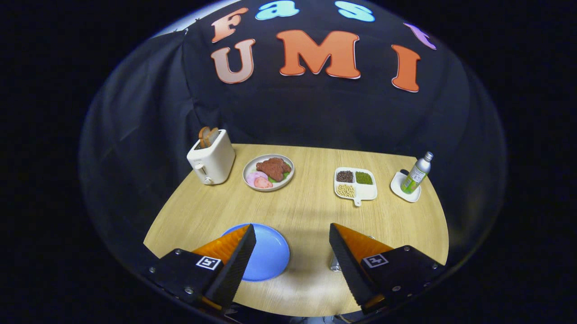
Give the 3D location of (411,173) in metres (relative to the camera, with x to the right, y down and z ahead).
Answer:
(0.384, 0.020, 0.366)

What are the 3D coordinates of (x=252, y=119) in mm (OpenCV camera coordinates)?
(-234, -323, 783)

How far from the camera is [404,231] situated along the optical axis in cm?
30.6

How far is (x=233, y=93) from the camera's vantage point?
685 mm

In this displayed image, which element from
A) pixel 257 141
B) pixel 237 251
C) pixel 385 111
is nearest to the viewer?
pixel 237 251

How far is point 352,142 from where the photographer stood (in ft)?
2.355

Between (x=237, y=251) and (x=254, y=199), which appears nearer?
(x=237, y=251)

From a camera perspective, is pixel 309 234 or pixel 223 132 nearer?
pixel 309 234

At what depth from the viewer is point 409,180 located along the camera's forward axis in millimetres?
375

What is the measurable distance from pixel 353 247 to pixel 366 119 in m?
0.688

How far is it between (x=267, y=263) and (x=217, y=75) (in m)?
1.009

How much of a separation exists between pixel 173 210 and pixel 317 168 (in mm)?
629

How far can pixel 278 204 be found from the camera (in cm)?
45.0

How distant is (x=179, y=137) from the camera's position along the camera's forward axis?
0.789 meters

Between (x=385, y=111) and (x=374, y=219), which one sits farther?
(x=385, y=111)

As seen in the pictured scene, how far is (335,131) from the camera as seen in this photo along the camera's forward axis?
2.300ft

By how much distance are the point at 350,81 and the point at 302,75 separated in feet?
0.700

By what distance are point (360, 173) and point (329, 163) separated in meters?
0.143

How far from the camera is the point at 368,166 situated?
0.554m

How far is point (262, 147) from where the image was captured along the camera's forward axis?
2.392 ft

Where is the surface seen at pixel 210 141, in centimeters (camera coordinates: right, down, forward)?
(-30.3, -11.0, 47.7)

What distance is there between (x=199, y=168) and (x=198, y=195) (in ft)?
0.484

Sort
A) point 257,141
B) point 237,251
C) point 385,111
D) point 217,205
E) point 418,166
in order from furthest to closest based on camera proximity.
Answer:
point 257,141
point 385,111
point 217,205
point 418,166
point 237,251
